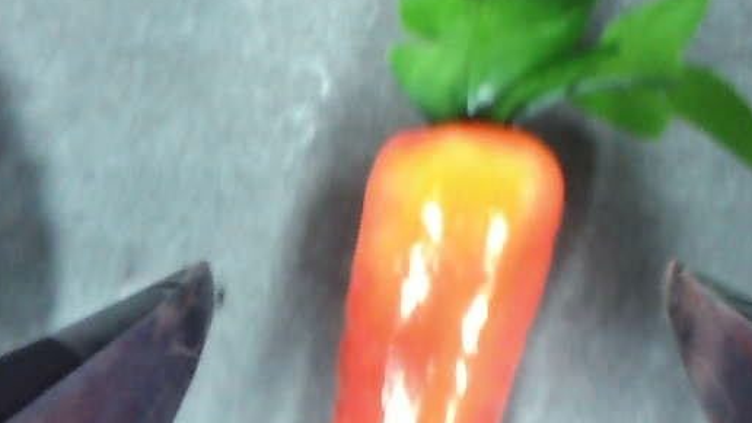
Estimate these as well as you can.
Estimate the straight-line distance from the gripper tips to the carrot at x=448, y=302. Around 1.4 centimetres
